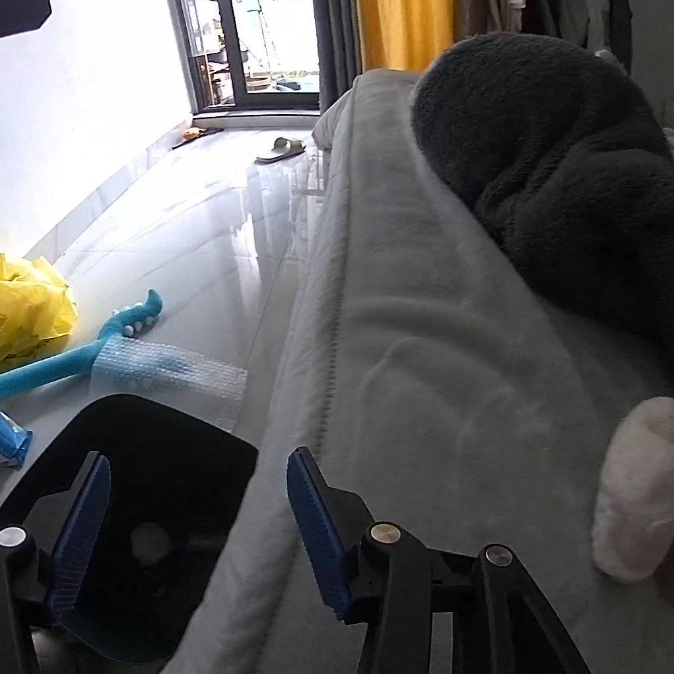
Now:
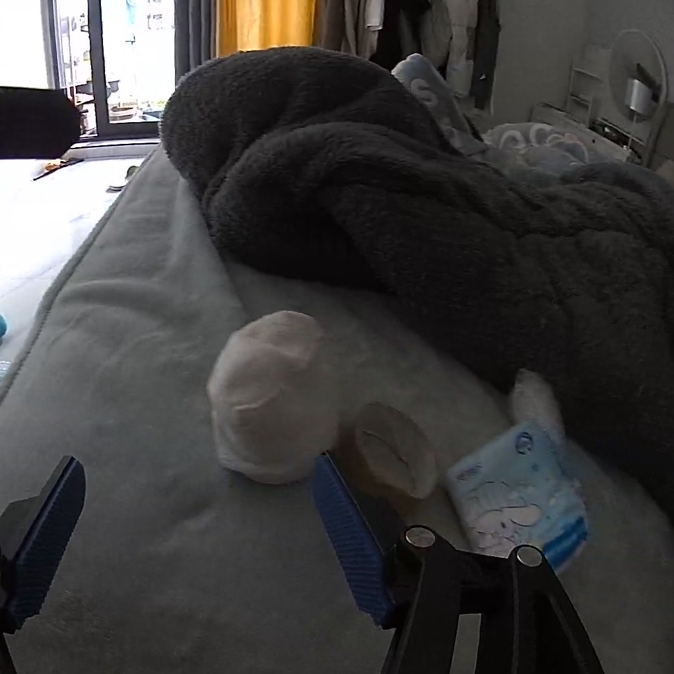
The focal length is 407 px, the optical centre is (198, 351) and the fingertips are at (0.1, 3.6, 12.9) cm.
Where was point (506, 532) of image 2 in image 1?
out of view
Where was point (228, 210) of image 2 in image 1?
[543, 230]
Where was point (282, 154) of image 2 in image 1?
[611, 182]
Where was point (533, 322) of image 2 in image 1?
out of view
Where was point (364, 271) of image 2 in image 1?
[648, 320]
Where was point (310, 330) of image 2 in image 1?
out of view
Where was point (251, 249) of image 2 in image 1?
[555, 278]
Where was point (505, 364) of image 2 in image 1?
out of view
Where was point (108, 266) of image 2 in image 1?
[397, 276]
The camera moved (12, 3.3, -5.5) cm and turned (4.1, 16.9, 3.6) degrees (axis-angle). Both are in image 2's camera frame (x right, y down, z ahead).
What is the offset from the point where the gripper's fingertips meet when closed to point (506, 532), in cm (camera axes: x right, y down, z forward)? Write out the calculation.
Same point in image 1: out of view, so can't triangulate
Estimated depth ≈ 12.7 cm
Right of the camera ≈ 13.6 cm
Down from the camera ≈ 8.0 cm
From the fingertips = (right, down, depth) - fingertips = (13.6, 8.0, 12.7) - (0.1, 3.6, 12.9) = (13.5, 4.4, -0.2) cm
Would the fingertips close on that exact spot? no
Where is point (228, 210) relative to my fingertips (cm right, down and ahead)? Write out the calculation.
Same point in image 1: (543, 230)
Lens distortion: too large to triangulate
Estimated depth ≈ 28.1 cm
Right of the camera ≈ 2.1 cm
Down from the camera ≈ -10.2 cm
From the fingertips = (right, down, depth) - fingertips = (2.1, -10.2, 28.1) - (0.1, 3.6, 12.9) = (2.0, -13.8, 15.2) cm
Would the fingertips close on that exact spot? no
